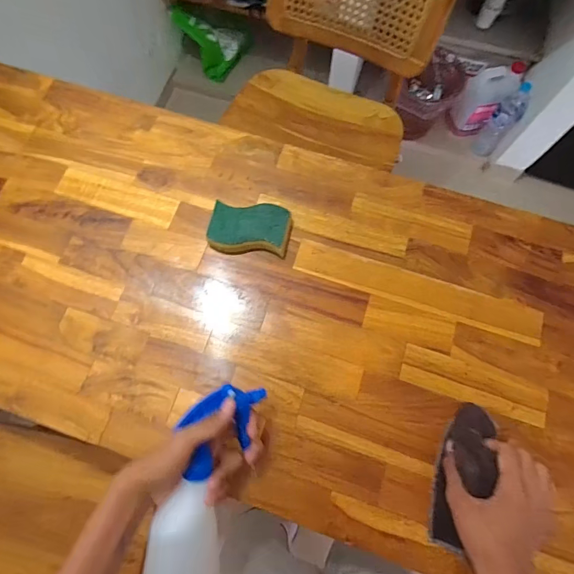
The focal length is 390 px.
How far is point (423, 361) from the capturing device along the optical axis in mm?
522

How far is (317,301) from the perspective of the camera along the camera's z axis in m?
0.54

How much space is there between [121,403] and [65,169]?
379 millimetres

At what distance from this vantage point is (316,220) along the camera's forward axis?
0.58m

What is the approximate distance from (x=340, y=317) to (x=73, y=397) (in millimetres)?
363

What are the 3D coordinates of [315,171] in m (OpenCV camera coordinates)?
(0.044, -0.181, 0.606)

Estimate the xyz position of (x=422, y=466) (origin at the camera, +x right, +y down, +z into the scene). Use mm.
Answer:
(163, 217, 487)

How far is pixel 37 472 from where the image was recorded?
723 millimetres

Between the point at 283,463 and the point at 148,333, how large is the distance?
24.1 centimetres

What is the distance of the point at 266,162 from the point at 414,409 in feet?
1.35

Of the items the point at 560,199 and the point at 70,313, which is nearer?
the point at 70,313

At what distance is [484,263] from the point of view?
0.57 metres

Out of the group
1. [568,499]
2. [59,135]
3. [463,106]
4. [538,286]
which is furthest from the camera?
[463,106]

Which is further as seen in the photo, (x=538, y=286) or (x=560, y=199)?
(x=560, y=199)

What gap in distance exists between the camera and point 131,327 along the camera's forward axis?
0.53m

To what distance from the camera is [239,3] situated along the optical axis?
1.38m

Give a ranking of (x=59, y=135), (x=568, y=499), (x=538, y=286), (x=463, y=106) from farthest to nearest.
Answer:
(x=463, y=106), (x=59, y=135), (x=538, y=286), (x=568, y=499)

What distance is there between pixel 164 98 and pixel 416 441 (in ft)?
5.85

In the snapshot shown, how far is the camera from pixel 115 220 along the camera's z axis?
571 millimetres

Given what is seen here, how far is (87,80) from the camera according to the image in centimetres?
101.6

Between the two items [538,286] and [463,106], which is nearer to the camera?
[538,286]

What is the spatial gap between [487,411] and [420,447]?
3.67 inches

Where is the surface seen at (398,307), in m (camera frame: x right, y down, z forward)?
(0.153, 0.028, 0.545)
